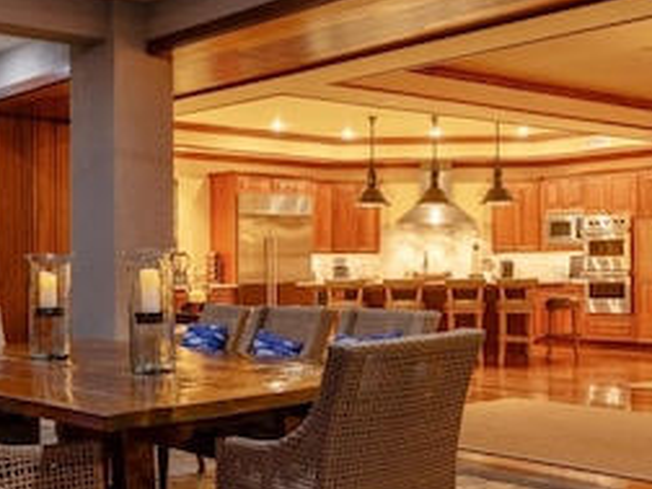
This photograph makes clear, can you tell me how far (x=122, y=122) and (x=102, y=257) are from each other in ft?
2.87

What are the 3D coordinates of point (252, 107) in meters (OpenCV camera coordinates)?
(-0.74, -1.41, 10.22)

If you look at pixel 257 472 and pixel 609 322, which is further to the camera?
pixel 609 322

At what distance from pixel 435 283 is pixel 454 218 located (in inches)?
46.8

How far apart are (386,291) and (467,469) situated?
5905 mm

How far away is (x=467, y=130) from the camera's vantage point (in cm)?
1210

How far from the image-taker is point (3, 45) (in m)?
7.60

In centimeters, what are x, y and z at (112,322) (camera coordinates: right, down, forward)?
(-135, 50, 631)

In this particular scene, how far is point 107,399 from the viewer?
2.97 meters

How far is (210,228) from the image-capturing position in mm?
12403

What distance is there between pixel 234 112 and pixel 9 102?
3005mm

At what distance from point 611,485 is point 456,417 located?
7.02 feet

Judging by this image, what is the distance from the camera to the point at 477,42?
20.5 ft

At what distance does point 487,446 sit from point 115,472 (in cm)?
305

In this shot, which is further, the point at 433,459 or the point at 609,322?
the point at 609,322

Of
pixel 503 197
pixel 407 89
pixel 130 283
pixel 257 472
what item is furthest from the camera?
pixel 503 197

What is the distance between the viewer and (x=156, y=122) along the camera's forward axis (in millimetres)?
6482

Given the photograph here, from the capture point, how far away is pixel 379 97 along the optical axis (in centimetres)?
825

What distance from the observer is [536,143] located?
12766 mm

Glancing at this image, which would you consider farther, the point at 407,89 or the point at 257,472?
the point at 407,89

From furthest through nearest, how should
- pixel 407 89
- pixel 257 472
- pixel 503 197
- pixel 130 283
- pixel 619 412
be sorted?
pixel 503 197 > pixel 407 89 > pixel 619 412 > pixel 130 283 > pixel 257 472

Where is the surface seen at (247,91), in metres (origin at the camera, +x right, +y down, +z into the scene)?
(-0.62, -1.23, 8.00)

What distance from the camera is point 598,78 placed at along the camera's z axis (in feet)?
28.0
